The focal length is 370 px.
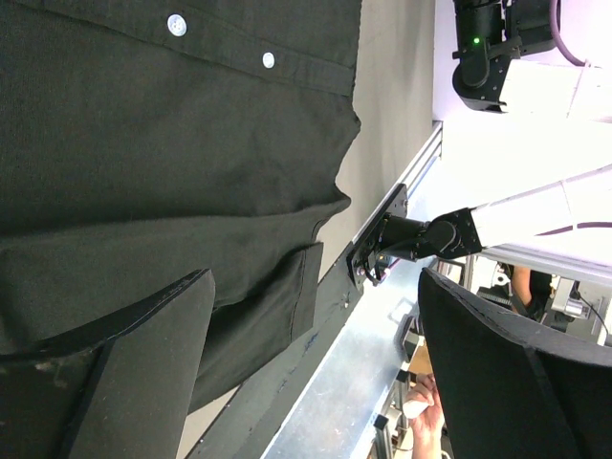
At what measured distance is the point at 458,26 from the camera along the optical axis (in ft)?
1.629

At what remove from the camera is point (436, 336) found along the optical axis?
0.122 m

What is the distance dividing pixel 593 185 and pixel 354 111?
0.957 feet

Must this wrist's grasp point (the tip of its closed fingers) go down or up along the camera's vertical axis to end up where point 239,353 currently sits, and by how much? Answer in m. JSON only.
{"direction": "down", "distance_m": 0.099}

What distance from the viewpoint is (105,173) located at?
21.0 centimetres

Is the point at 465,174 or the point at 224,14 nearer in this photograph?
the point at 224,14

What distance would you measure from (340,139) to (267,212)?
15.0 centimetres

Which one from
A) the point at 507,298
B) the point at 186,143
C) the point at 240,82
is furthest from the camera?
the point at 507,298

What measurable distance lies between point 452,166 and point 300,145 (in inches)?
21.85

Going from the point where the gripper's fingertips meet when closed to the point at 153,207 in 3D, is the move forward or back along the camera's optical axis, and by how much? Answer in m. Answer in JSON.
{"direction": "forward", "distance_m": 0.090}

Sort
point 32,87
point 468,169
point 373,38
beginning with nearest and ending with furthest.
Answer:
point 32,87, point 373,38, point 468,169

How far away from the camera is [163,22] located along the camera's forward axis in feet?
0.712

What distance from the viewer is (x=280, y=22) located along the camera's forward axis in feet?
0.989

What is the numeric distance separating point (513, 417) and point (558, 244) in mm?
866

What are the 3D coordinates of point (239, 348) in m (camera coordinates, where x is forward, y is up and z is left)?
(0.353, -0.112, 0.068)

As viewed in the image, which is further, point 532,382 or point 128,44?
point 128,44

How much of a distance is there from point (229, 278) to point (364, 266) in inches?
10.86

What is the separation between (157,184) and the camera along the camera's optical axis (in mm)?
239

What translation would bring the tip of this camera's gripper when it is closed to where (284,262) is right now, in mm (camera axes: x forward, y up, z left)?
(239, -14, 28)

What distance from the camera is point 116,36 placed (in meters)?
0.197

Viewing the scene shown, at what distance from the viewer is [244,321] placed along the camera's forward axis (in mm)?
316

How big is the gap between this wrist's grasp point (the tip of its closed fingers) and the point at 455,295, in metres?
0.057

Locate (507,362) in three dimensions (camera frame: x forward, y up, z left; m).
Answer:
(0.077, -0.028, -0.041)

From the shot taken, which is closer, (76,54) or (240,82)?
(76,54)

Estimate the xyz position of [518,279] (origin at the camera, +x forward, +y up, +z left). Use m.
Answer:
(1.500, -0.200, -0.841)

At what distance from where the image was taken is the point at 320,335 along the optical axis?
1.628ft

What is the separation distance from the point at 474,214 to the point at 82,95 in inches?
18.39
